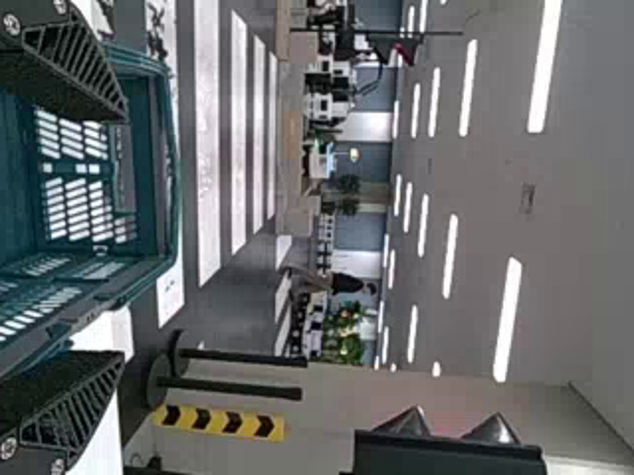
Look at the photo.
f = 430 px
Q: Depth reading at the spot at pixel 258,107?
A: about 4.93 meters
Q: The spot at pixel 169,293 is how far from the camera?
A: about 2.66 meters
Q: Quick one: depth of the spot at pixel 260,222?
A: about 5.38 meters
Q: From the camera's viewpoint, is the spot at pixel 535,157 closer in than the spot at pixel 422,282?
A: yes
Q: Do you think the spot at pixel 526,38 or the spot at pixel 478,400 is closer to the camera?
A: the spot at pixel 478,400
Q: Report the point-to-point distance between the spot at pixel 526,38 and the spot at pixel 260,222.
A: about 3.39 meters
